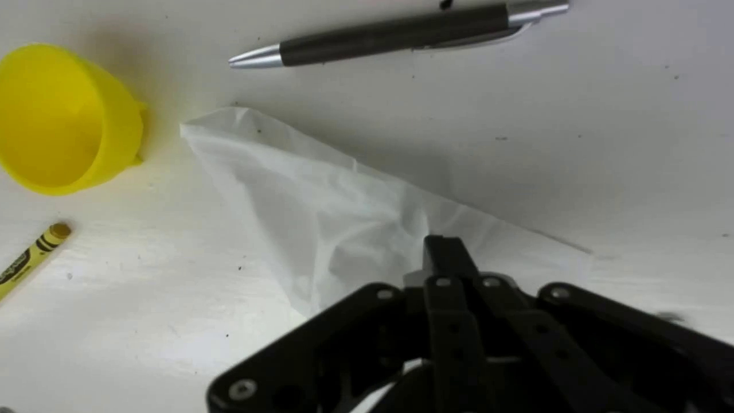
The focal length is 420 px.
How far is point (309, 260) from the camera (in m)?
0.191
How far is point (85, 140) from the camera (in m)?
0.202
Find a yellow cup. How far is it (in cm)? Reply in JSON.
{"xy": [122, 122], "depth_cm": 17.6}
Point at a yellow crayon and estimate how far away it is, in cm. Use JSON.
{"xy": [28, 260], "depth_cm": 21.3}
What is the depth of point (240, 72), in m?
0.188
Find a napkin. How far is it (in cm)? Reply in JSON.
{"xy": [339, 201], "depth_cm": 18.1}
